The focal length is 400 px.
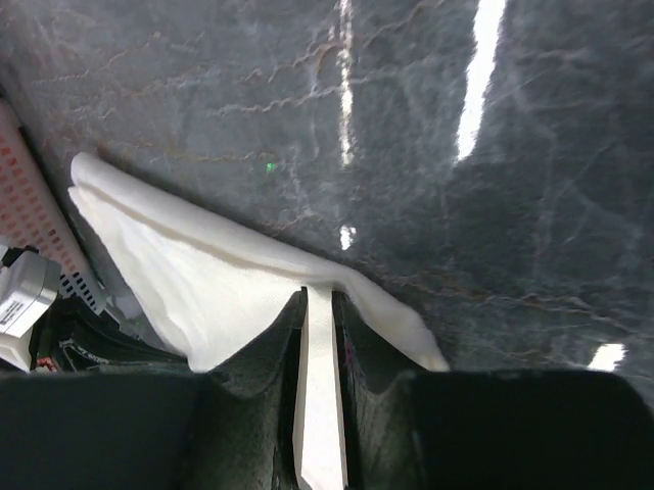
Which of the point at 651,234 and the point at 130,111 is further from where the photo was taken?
the point at 130,111

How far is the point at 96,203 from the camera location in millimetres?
243

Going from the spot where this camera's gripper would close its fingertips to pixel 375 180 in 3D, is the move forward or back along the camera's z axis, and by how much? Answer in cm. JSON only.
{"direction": "back", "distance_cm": 3.5}

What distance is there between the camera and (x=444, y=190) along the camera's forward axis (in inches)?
3.96

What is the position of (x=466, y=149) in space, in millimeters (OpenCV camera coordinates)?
(32, -22, 91)

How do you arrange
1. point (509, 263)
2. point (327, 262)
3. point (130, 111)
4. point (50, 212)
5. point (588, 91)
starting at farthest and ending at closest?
point (50, 212), point (130, 111), point (327, 262), point (509, 263), point (588, 91)

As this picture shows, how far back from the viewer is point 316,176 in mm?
130

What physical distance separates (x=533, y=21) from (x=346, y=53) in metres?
0.043

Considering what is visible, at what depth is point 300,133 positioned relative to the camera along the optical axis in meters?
0.124

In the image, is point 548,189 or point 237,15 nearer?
point 548,189

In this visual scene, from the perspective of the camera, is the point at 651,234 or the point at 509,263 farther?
the point at 509,263

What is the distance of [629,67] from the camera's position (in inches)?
2.56

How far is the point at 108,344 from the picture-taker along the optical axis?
12.59 inches

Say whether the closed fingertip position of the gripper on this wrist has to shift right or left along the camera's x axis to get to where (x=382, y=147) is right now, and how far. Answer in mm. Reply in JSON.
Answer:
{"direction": "right", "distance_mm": 17}

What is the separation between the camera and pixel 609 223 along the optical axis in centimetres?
7.9

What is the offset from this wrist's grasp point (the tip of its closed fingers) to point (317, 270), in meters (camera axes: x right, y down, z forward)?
(-0.001, -0.012, 0.002)

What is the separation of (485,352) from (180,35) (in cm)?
14.6

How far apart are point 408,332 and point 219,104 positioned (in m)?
0.105

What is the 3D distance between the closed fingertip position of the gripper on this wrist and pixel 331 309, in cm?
1.1

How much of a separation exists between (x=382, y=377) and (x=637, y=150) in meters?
0.061

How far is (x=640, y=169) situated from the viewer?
7.1cm

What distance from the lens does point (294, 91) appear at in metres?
0.116

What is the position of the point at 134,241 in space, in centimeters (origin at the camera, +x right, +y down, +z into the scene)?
(-11.9, -0.3, 24.8)

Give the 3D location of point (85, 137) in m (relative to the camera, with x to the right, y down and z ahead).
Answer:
(-0.157, -0.071, 0.258)

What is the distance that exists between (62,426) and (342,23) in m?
0.096

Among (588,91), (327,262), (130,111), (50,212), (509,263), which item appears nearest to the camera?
(588,91)

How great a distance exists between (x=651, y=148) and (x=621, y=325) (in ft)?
0.134
